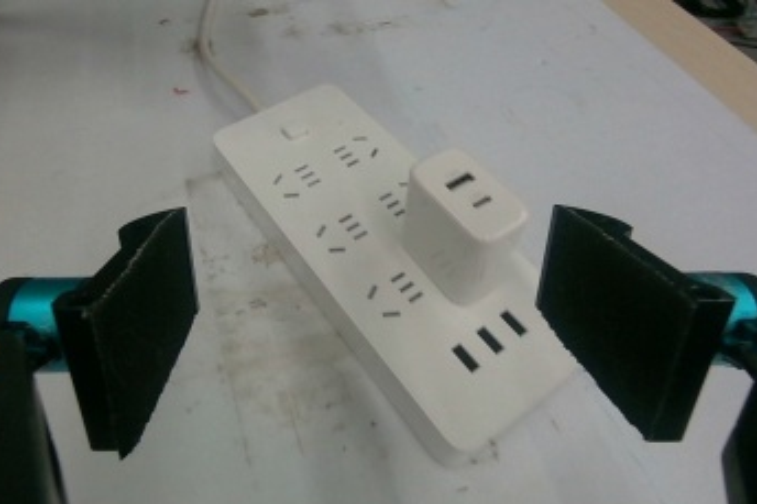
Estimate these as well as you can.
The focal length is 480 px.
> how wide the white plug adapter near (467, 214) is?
5.2 centimeters
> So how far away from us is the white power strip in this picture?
19.7 centimeters
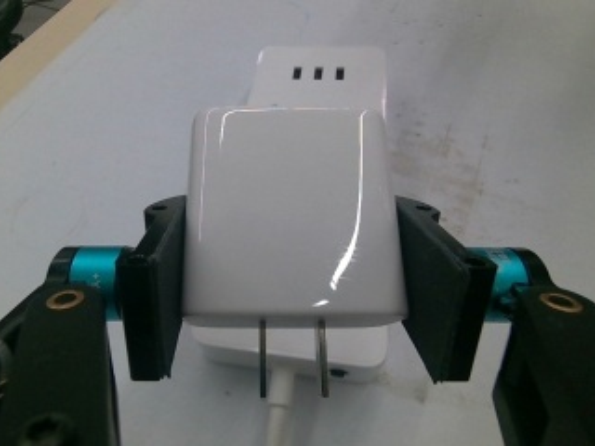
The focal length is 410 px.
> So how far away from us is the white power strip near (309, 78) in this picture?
26.5 centimeters
